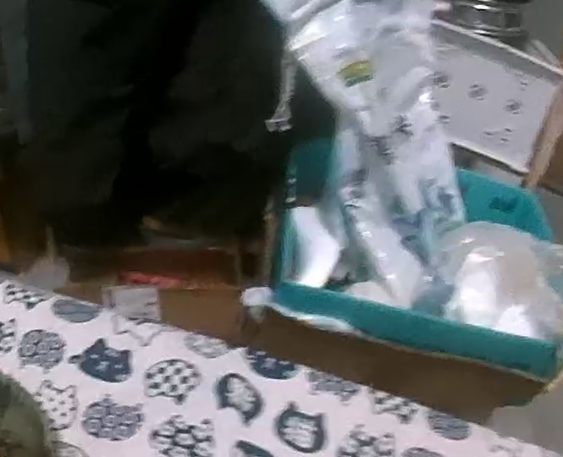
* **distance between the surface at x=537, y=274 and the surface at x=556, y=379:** 116 millimeters
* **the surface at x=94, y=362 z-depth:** 350 millimeters
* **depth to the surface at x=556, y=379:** 515 millimeters
